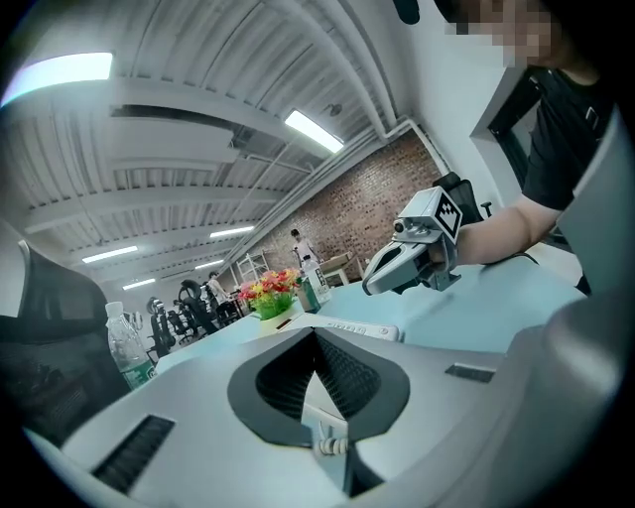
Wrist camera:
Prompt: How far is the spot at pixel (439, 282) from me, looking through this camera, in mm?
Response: The distance from the camera to the spot at pixel (439, 282) comes out to 178 mm.

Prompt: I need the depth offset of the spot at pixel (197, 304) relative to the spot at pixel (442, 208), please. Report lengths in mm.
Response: The front-to-back separation from the spot at pixel (442, 208) back to the spot at pixel (197, 304) is 741 mm.

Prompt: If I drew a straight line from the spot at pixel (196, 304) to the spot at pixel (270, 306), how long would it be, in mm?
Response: The actual distance between the spot at pixel (196, 304) and the spot at pixel (270, 306) is close to 989 mm.

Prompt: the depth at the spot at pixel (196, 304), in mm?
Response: The z-distance from the camera to the spot at pixel (196, 304) is 898 mm.

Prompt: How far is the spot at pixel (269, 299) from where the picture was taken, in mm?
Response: The range from the camera to the spot at pixel (269, 299) is 322 mm.

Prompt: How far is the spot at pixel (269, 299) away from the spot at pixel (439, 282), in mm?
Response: A straight line from the spot at pixel (269, 299) to the spot at pixel (439, 282) would be 324 mm long.

